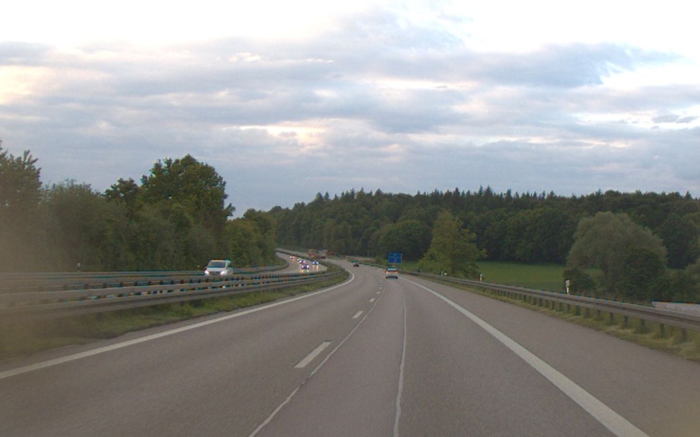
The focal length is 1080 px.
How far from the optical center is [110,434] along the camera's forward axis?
9.81 meters

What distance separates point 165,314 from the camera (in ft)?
104

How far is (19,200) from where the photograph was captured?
7751 centimetres

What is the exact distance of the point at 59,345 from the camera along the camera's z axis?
816 inches

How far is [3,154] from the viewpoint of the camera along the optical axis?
79.0 m

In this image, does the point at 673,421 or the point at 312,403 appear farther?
the point at 312,403

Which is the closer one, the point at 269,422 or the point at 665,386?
the point at 269,422

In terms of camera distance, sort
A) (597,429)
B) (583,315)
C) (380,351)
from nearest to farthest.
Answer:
(597,429) < (380,351) < (583,315)

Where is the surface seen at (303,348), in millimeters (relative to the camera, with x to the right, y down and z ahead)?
(-849, 2315, 20178)

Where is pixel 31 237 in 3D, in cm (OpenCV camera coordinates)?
(-2270, 132, 7990)

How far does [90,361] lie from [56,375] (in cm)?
207

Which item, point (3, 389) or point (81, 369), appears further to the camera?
point (81, 369)

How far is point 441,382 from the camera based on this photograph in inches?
567

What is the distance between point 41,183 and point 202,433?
73.8 meters

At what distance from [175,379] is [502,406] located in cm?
478

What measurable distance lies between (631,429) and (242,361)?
8.50 meters

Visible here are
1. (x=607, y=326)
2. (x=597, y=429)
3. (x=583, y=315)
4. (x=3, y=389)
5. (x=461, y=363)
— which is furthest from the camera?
(x=583, y=315)

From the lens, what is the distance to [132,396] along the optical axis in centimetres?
1296

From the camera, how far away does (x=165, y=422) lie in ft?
34.6

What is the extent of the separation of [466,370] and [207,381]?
404 centimetres

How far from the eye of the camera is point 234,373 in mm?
15661

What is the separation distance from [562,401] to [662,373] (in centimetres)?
400

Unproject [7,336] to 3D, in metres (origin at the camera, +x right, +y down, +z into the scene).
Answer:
(-6.01, 2.00, 19.58)
